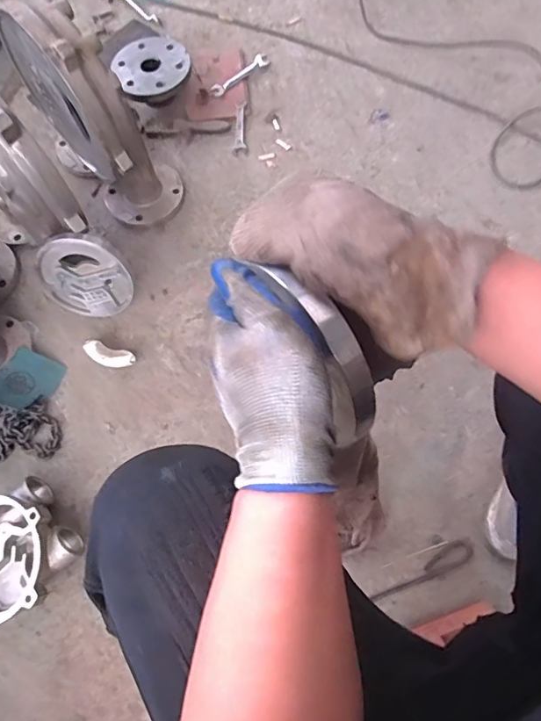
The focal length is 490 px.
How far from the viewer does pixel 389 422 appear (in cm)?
90.0

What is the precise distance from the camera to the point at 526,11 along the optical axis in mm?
1274

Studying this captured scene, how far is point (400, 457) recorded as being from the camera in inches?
35.00

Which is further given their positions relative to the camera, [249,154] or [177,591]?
[249,154]

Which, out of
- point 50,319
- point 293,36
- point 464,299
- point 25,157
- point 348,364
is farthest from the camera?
point 293,36

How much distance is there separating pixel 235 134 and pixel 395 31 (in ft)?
1.66

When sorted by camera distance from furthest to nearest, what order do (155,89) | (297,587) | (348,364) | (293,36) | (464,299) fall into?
1. (293,36)
2. (155,89)
3. (348,364)
4. (464,299)
5. (297,587)

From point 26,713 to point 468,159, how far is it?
4.357 feet

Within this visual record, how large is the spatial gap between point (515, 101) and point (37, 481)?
1304mm

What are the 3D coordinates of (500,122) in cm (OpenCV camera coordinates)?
(51.8, -53.4, 114.2)

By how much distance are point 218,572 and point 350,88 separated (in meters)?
1.23

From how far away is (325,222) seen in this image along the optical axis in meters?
0.33

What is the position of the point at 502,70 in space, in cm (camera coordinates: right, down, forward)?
(54.5, -67.8, 119.6)

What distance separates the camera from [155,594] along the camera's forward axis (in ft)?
1.00

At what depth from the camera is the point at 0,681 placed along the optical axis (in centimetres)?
75.3

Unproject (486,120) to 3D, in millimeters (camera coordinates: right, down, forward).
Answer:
(488, -540, 1146)

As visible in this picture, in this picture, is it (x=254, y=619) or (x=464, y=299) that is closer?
(x=254, y=619)

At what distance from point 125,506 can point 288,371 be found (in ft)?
0.52

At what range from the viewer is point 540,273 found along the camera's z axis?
0.998ft

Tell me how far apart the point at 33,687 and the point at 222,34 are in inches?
58.24

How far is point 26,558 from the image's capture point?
2.534 feet

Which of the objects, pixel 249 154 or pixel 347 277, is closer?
pixel 347 277

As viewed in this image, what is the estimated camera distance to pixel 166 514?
0.32m
